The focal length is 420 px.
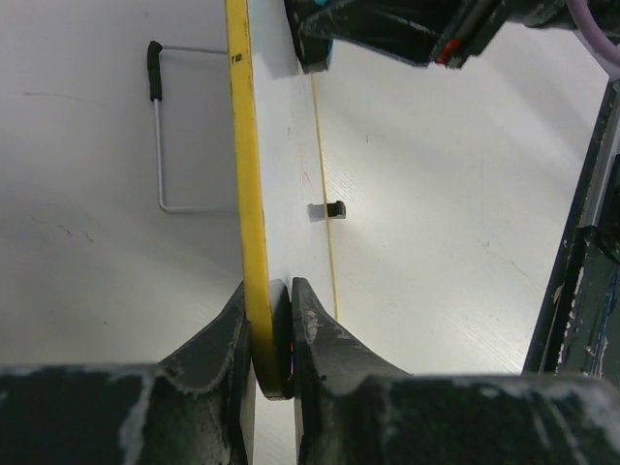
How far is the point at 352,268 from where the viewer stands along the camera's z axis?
0.412 meters

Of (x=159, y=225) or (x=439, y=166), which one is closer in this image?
(x=159, y=225)

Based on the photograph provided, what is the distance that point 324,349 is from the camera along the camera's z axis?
8.5 centimetres

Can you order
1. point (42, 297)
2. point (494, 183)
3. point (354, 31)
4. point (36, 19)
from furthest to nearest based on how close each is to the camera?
point (494, 183) > point (36, 19) > point (42, 297) > point (354, 31)

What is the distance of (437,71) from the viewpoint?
54.5 cm

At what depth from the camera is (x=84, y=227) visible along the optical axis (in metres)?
0.304

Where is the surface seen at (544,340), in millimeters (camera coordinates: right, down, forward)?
(285, 132, 528)

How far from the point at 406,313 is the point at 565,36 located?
1.993 feet

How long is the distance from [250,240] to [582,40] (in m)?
0.863

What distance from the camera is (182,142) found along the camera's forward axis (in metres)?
0.358

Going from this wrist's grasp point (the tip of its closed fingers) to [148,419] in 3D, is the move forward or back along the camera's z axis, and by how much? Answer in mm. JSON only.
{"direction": "back", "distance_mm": 115}

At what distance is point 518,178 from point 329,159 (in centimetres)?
29.7

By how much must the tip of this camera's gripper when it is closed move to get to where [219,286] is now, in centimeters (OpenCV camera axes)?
(-6.3, 2.6, 19.5)

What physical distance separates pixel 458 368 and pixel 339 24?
1.182 ft

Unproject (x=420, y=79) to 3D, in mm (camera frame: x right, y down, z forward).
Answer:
(135, -188, 526)

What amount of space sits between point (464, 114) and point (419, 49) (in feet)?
1.053

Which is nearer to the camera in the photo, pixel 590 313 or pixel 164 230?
pixel 164 230

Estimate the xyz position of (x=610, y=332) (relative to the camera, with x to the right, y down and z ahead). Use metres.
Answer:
(0.400, 0.134, 0.584)

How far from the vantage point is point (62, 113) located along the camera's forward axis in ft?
1.035

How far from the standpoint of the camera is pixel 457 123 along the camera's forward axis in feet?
1.771

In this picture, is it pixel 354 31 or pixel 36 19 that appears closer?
pixel 354 31

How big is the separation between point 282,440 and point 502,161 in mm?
444

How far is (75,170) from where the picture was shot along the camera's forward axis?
1.018 ft

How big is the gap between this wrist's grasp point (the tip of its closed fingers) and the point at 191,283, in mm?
204

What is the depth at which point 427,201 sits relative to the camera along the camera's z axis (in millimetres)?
482

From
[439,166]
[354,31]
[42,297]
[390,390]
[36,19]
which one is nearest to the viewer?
[390,390]

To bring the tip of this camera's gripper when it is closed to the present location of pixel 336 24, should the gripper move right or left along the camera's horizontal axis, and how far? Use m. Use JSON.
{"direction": "right", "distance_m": 0.028}
